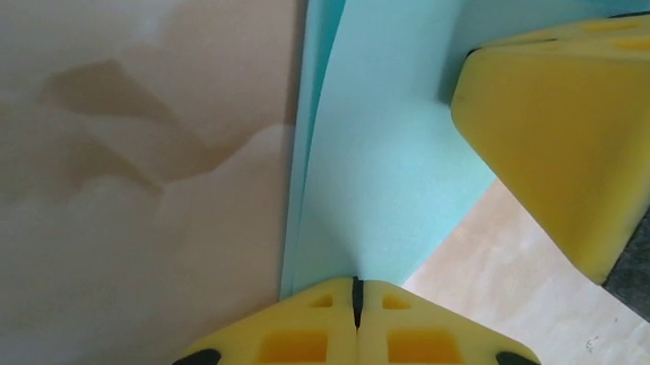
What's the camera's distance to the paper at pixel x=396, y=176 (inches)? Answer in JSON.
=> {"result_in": 3.5}
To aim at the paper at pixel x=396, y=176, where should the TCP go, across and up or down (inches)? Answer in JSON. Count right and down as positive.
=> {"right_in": 0.3, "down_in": -1.0}
